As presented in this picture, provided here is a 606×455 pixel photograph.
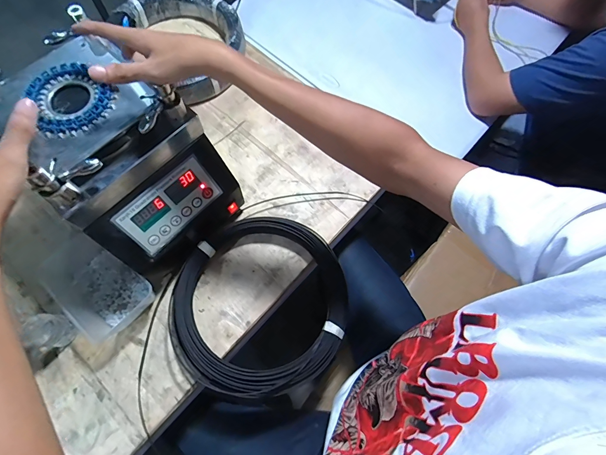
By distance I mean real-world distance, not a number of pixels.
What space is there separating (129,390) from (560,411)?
1.933ft

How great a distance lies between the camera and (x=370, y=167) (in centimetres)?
39.4

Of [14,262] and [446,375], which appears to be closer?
[446,375]

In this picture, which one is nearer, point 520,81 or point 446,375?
point 446,375

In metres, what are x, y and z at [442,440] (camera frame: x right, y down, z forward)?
(0.098, 0.149, 0.233)

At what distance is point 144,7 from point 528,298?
97.0cm

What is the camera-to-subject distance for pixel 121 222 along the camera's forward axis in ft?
1.52

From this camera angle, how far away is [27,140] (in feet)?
1.03

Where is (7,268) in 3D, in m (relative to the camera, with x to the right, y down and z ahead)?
(-0.550, 0.076, 0.597)

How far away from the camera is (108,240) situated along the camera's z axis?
463 mm

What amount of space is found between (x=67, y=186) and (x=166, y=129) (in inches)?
5.56

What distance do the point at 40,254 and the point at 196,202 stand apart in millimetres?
350

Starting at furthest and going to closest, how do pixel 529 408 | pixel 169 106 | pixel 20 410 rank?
pixel 169 106 > pixel 20 410 > pixel 529 408

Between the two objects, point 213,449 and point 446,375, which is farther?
point 213,449

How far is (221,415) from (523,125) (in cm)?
102.3

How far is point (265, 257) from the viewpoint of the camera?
2.088 ft

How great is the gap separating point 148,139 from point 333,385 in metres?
0.58

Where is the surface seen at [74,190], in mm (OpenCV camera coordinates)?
(-287, -46, 402)

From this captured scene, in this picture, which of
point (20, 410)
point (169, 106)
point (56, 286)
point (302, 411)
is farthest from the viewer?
point (302, 411)

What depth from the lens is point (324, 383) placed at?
0.70m

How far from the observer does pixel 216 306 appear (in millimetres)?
599

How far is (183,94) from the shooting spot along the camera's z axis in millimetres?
714

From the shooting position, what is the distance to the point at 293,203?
0.68m
